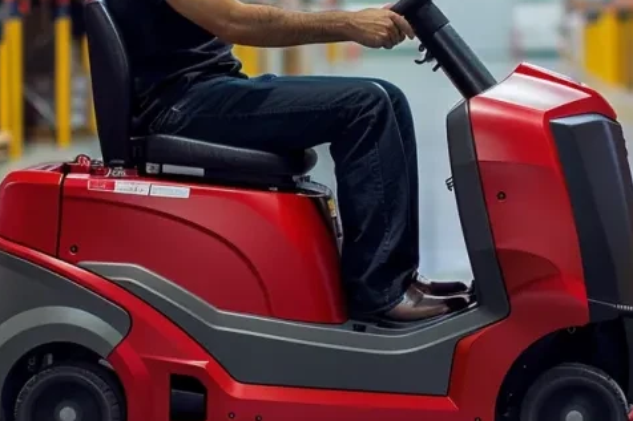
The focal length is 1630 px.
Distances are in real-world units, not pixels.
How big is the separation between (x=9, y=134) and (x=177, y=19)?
379 inches

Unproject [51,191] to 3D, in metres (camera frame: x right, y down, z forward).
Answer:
(-0.58, -0.04, 3.63)

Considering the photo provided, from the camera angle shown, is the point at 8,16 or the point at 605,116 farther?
the point at 8,16

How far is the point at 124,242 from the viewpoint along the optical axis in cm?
361

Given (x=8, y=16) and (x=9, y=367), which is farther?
(x=8, y=16)

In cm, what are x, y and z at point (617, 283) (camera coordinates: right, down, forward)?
(64, 16, 345)

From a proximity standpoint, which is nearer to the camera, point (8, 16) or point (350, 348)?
point (350, 348)

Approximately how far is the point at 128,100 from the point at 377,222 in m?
0.62

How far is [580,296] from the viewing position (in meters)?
3.43

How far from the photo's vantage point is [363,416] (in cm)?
350

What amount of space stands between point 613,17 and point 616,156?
24.2 metres

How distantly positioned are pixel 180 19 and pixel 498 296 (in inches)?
37.3

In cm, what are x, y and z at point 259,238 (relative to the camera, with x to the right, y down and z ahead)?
(-12, 6, 355)

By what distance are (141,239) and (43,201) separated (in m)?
0.24

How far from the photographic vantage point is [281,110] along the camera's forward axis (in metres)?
3.54

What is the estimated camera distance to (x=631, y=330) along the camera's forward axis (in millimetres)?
3514

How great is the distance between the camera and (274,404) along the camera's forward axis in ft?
11.5

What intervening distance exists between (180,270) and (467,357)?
25.7 inches

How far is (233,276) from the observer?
140 inches

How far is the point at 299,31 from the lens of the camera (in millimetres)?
3508

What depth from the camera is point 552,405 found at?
354cm
